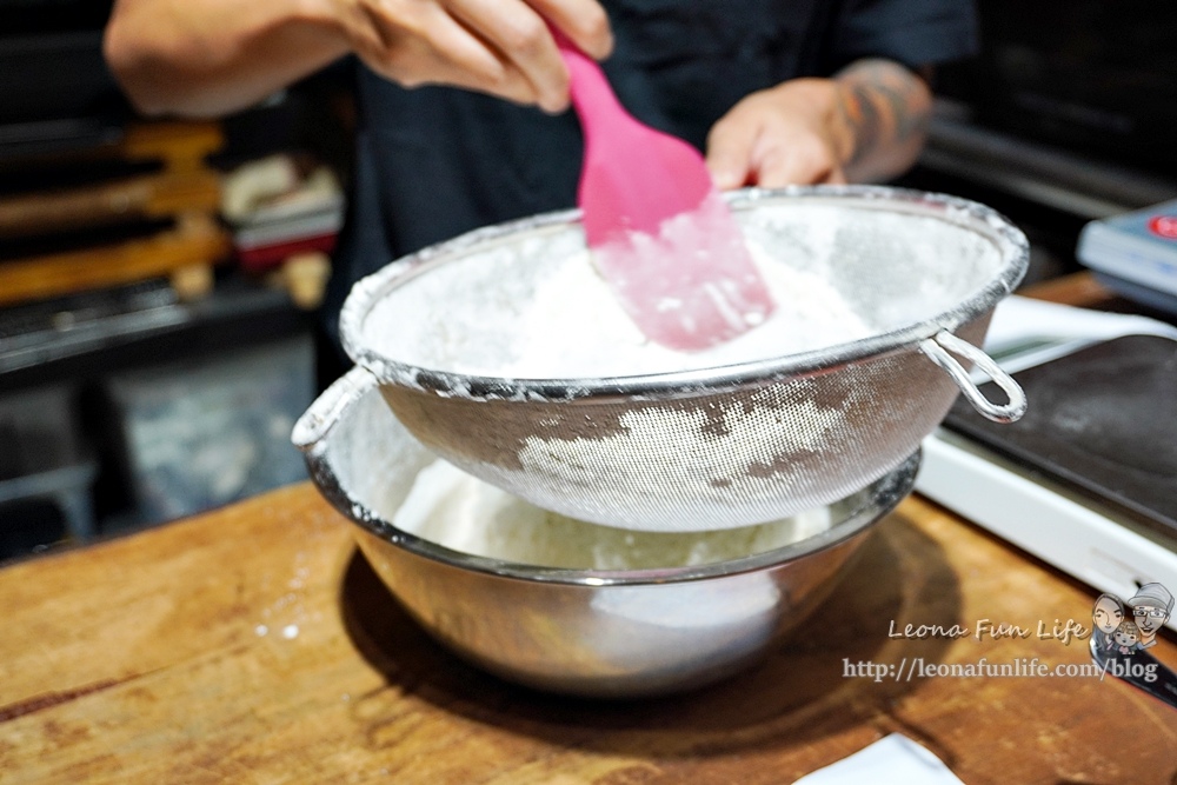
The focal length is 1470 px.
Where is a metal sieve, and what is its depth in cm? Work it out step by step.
Position in the image: (726, 407)
Opposite edges: (411, 431), (1018, 280)
Size in the image = √((1018 - 411)² + (431 - 280)²) = 625 px
True size ≈ 22.0 cm
Depth = focal length × true size / size in the image = 1470 × 22.0 / 625 = 51.7 cm
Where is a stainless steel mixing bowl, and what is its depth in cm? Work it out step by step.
Position in the image: (562, 600)
Opposite edges: (321, 492), (802, 619)
Size in the image = √((802 - 321)² + (619 - 492)²) = 497 px
True size ≈ 18.0 cm
Depth = focal length × true size / size in the image = 1470 × 18.0 / 497 = 53.2 cm
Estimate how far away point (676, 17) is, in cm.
85.5
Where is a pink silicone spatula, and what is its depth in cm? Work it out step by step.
Position in the image: (659, 225)
Opposite edges: (553, 30), (725, 340)
Size in the image = √((725 - 553)² + (340 - 30)²) = 355 px
True size ≈ 15.8 cm
Depth = focal length × true size / size in the image = 1470 × 15.8 / 355 = 65.4 cm
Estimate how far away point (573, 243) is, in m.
0.66
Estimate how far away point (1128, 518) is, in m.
0.59
